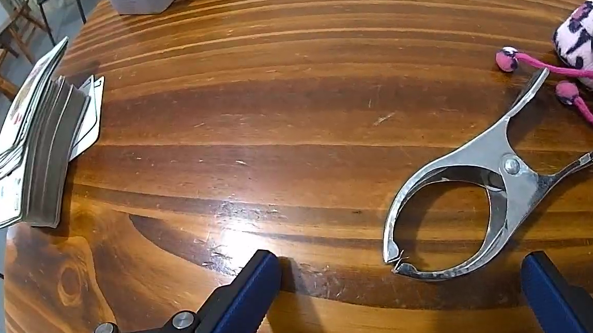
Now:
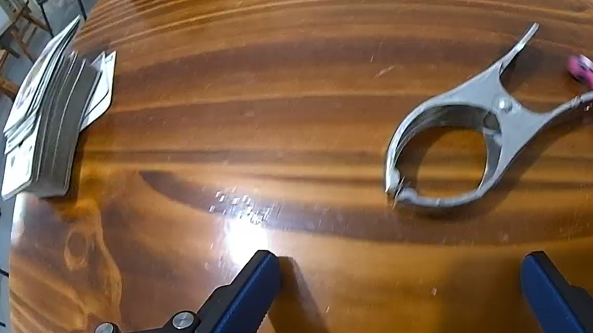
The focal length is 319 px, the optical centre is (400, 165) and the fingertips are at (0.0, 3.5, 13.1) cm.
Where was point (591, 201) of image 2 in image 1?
out of view
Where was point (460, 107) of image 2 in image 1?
[464, 168]
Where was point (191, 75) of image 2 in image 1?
[180, 112]
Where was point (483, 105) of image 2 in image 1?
[488, 167]
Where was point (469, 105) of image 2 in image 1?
[473, 166]
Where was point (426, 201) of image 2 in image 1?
[425, 273]
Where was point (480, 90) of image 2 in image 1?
[485, 150]
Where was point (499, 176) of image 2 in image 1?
[503, 245]
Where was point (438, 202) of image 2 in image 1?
[436, 274]
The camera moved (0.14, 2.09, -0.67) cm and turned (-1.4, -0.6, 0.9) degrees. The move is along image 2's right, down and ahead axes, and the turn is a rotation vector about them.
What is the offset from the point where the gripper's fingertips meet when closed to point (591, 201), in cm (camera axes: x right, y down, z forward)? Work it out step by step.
Same point in image 1: out of view, so can't triangulate
Depth ≈ 13.1 cm
Right of the camera ≈ 9.0 cm
Down from the camera ≈ 1.7 cm
From the fingertips = (right, down, depth) - fingertips = (9.0, 1.7, 13.1) - (0.0, 3.5, 13.1) = (9.0, -1.8, 0.0) cm
Would the fingertips close on that exact spot? no
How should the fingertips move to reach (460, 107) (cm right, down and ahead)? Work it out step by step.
Same point in image 1: (464, 168)
Lens distortion: small
With the camera's turn undone = (464, 168) rotated by (1.4, 0.6, -0.9) degrees = (467, 159)
Shift in y = 159 - 107 = 52 px
Pixels from centre = 159 - 165 = -6 px
Depth = (focal length · move down - pixels from centre · move ahead) / shift = (319 · 2.09 - (-6) · (-0.67)) / 52 = (666.71 - 4.02) / 52 = 662.69 / 52 = 12.7 cm
Right of the camera = (x - centre x) · depth / focal length = (460 - 400) · 12.7 / 319 = 2.4 cm
Down from the camera = (y - centre y) · depth / focal length = (107 - 165) · 12.7 / 319 = -2.3 cm
From the fingertips = (right, down, depth) - fingertips = (2.4, -2.3, 12.7) - (0.0, 3.5, 13.1) = (2.4, -5.8, -0.4) cm
Would the fingertips close on that exact spot? no
